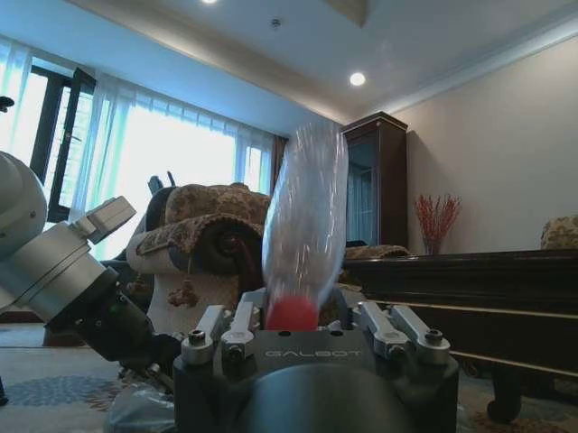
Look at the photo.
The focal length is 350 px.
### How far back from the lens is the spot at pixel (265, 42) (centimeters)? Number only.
311.6

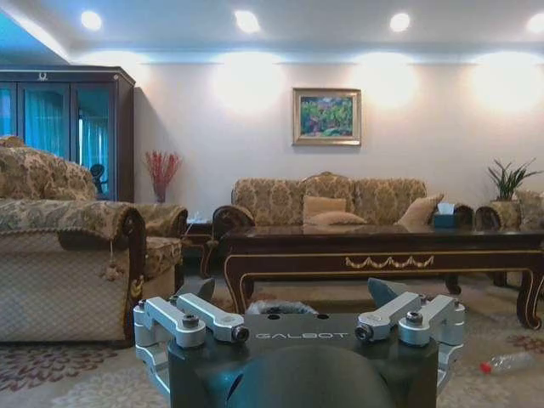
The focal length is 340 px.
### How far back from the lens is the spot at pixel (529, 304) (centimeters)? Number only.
174.7

